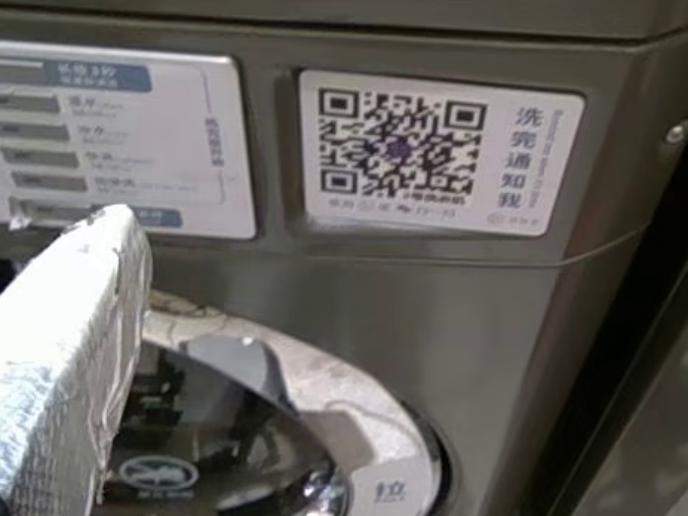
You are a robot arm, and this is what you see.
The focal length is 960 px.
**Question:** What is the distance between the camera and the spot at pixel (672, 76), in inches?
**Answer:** 13.2 inches, roughly.

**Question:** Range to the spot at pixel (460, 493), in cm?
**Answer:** Depth: 67.1 centimetres.

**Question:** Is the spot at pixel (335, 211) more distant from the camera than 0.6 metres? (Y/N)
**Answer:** N

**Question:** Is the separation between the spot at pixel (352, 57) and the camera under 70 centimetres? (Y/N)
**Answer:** Y

